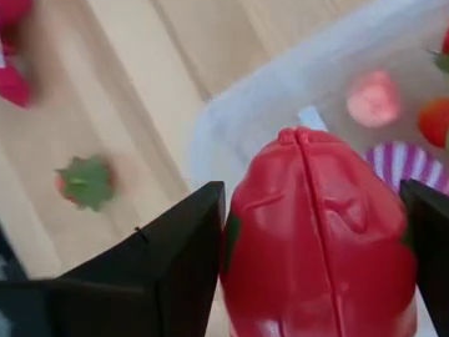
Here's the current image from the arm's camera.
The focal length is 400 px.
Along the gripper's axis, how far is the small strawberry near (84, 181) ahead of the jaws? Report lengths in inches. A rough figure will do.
6in.
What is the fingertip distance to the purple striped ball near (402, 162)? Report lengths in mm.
96mm.
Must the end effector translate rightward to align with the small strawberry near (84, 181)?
No.
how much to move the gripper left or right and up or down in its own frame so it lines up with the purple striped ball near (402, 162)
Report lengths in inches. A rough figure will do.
Right by 2in, down by 1in.
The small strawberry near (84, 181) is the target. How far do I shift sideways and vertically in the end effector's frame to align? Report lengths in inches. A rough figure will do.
Left by 5in, down by 3in.
